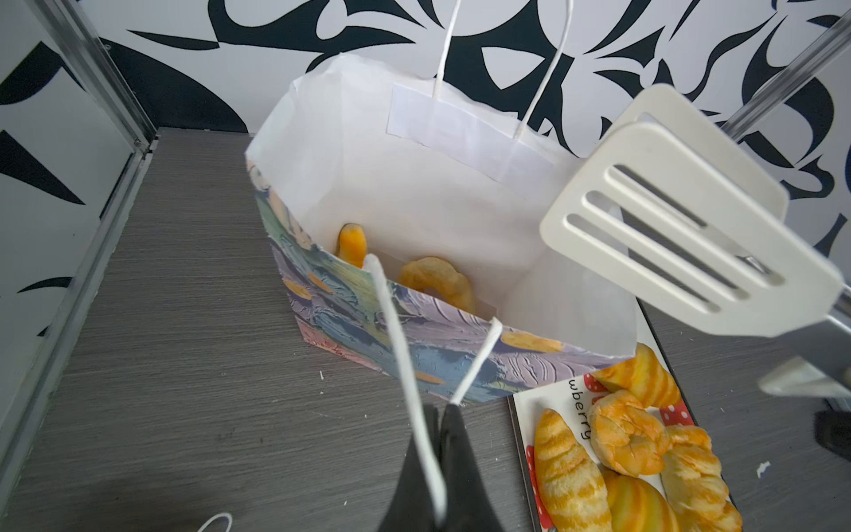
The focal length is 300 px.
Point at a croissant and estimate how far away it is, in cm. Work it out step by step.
Location: (571, 488)
Edges: (537, 478), (597, 467)
Span in the image = sqrt((597 - 537)**2 + (478 - 467)**2) = 61 px
Actual span ~ 6.4 cm
Distance from the camera = focal length * actual span / span in the image = 300 * 6.4 / 61 = 31.5 cm
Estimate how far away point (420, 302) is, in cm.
14.0
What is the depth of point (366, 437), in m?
0.33
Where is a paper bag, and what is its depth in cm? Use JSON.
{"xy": [441, 200], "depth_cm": 29.3}
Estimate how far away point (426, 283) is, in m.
0.34
